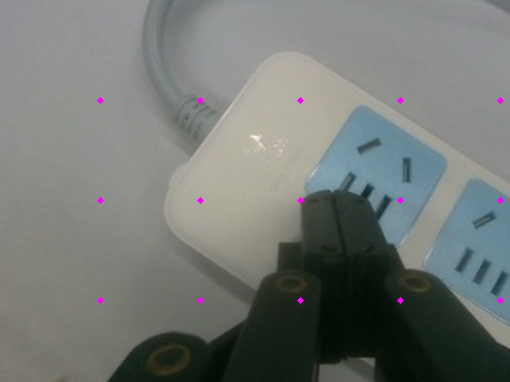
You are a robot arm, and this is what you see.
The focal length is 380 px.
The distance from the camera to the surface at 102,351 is one hundred thirty-seven millimetres.
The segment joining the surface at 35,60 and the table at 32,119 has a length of twenty-four millimetres.
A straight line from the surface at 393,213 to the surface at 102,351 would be one hundred ten millimetres long.
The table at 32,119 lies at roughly one hundred fifty-three millimetres from the camera.
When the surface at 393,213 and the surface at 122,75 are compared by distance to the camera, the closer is the surface at 393,213.
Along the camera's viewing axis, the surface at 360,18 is one hundred fifty-six millimetres out.
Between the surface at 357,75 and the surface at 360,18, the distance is twenty-six millimetres.
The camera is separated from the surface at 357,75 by one hundred fifty-one millimetres.
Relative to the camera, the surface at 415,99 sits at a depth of one hundred forty-nine millimetres.
